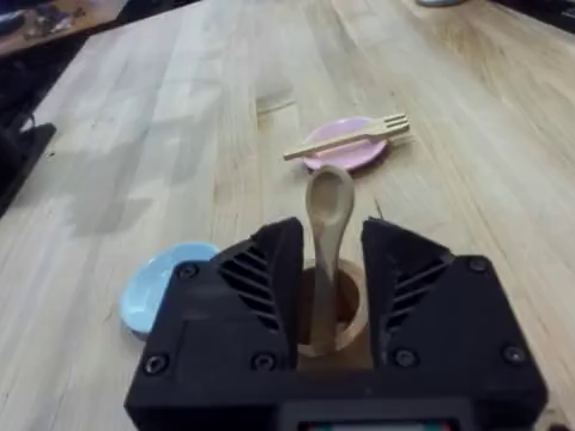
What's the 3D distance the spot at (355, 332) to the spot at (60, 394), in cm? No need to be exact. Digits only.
21
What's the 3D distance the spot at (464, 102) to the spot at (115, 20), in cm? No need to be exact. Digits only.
119
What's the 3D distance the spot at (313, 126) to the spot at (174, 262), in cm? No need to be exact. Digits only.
19
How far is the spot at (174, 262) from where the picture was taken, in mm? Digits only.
343
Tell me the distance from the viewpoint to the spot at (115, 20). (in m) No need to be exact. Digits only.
1.28
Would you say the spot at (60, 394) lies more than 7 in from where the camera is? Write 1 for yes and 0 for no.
1
